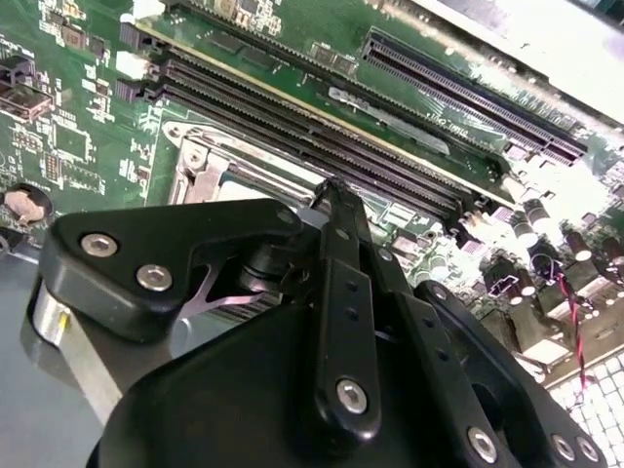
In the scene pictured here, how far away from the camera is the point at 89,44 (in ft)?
0.49

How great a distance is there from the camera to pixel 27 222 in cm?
20.9

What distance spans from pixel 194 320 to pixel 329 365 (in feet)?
0.66

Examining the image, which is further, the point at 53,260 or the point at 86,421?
the point at 86,421

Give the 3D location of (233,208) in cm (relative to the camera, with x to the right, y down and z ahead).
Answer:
(-2.2, -0.6, 10.9)

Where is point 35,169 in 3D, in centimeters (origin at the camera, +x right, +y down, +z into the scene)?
(-14.0, -3.1, 19.4)

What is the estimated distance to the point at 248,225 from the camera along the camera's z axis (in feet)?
0.34

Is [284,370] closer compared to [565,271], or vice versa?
[284,370]

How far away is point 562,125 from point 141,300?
0.511 feet

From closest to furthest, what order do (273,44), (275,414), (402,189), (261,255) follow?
1. (275,414)
2. (261,255)
3. (273,44)
4. (402,189)

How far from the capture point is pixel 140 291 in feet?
0.23

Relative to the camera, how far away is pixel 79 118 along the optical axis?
17.2cm

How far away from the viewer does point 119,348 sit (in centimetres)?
7.0

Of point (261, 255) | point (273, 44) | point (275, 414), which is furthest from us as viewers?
point (273, 44)

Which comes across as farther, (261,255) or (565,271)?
(565,271)

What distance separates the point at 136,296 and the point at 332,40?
11.2 cm

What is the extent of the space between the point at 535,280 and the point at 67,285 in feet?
0.66

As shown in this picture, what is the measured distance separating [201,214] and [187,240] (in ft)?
0.04

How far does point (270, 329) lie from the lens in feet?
0.26

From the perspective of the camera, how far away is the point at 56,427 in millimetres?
180

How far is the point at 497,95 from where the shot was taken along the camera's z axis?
0.457 feet

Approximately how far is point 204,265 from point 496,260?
0.496ft

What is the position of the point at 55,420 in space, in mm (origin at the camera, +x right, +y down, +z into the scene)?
(-122, 90, 182)
